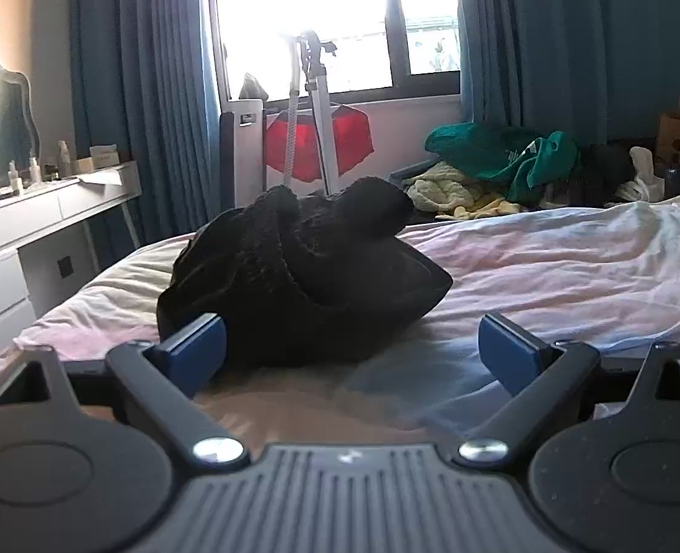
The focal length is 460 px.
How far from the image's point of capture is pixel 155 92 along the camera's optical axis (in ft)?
6.105

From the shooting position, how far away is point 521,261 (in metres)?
0.625

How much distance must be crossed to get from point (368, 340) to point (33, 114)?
202.7 cm

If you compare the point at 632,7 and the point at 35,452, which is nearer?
the point at 35,452

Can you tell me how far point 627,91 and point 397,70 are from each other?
1.035 metres

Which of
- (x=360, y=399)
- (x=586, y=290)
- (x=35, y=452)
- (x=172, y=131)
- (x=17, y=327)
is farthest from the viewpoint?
(x=172, y=131)

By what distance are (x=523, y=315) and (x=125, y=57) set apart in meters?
2.096

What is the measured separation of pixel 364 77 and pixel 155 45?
0.999m

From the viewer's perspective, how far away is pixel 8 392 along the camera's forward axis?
0.225 ft

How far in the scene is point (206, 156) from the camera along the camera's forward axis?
1.907 metres

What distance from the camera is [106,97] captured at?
1889 millimetres

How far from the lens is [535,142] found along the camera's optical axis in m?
1.400

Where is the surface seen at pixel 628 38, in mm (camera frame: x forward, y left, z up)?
(1445, -1227, 964)

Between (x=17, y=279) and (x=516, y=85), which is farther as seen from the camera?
(x=516, y=85)

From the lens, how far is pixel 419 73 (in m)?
1.850

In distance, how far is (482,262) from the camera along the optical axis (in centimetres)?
63.9

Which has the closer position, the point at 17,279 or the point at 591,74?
the point at 17,279

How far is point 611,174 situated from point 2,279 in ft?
6.414

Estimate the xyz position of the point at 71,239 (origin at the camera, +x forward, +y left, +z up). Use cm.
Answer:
(192.6, 130.0, 14.0)

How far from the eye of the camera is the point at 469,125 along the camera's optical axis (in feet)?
5.316

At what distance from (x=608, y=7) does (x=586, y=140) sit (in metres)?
0.601

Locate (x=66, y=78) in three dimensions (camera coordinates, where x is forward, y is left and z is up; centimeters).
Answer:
(183.6, 139.5, 94.3)

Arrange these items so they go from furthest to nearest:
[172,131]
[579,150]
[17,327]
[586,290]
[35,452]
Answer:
[172,131], [579,150], [17,327], [586,290], [35,452]
